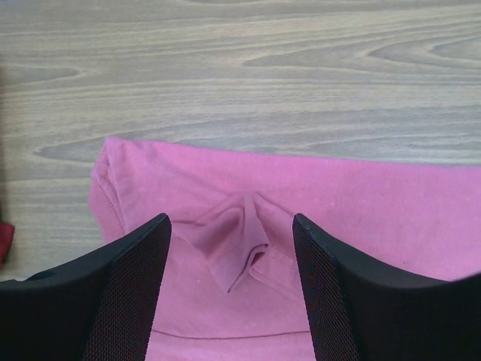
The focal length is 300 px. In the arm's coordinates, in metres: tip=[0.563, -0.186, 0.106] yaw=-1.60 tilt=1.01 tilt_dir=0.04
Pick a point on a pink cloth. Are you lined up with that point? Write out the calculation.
Pink cloth: pixel (231, 304)
Where the gripper would land if lowered vertically: (245, 222)
Offset right in the picture ≈ -0.011 m
Offset up in the picture ≈ -0.063 m
Picture right, in the arm's axes = (cos(yaw), sin(yaw)) = (cos(-1.60), sin(-1.60)) = (-0.029, -1.000)
Picture up, in the arm's axes = (-sin(yaw), cos(yaw)) = (1.000, -0.029)
Move = offset right * picture right + offset up * picture up = -0.011 * (-0.029, -1.000) + (-0.063) * (1.000, -0.029) = (-0.063, 0.013) m
Goal = tip + move = (0.563, -0.186) + (-0.063, 0.013) = (0.500, -0.173) m
Length of the move = sqrt((-0.063)^2 + 0.013^2) = 0.064 m
Lined up (within 0.02 m)? 0.064 >= 0.02, so no
